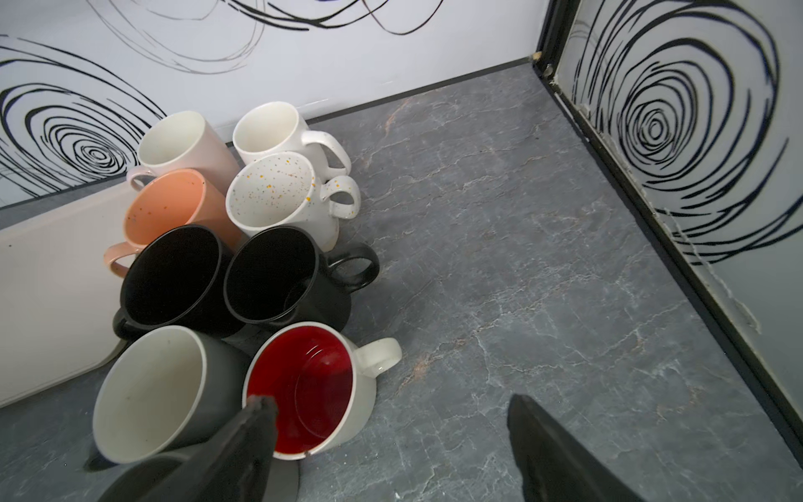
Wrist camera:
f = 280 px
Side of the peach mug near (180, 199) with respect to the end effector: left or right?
Left.

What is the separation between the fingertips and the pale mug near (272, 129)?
Looks like 348 mm.

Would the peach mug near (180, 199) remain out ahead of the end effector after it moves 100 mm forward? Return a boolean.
true

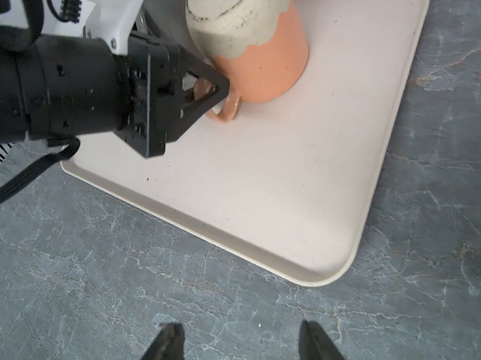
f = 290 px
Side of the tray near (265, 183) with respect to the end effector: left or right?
Right.

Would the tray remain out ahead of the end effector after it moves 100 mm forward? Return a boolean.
true

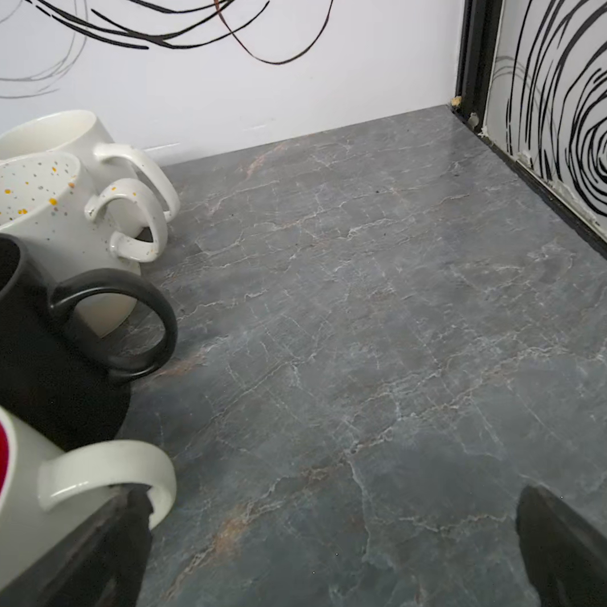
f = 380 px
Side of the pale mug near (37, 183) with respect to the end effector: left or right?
Left.

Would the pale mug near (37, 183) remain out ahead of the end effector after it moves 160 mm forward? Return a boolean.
true

